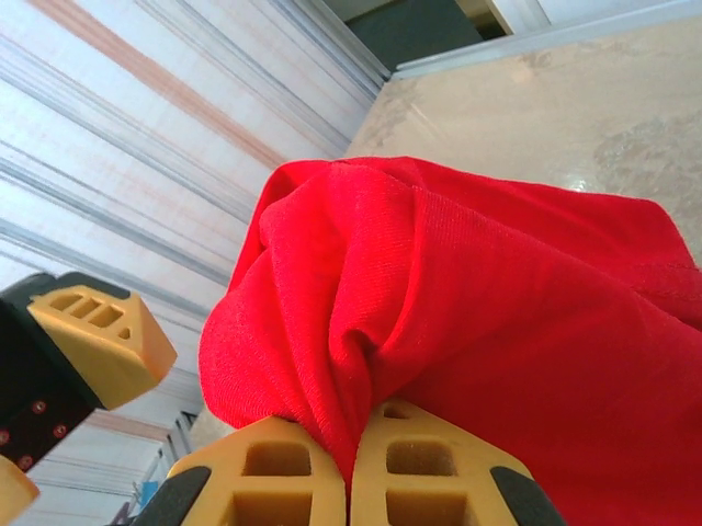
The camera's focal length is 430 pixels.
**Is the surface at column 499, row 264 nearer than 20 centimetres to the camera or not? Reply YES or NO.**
YES.

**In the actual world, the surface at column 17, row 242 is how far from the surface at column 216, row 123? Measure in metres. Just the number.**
0.339

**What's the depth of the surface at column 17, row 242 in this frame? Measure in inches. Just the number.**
23.8

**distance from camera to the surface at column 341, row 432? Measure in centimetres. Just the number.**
6.8

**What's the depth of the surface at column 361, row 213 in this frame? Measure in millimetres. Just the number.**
83

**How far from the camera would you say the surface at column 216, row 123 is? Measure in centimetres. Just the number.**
71.1

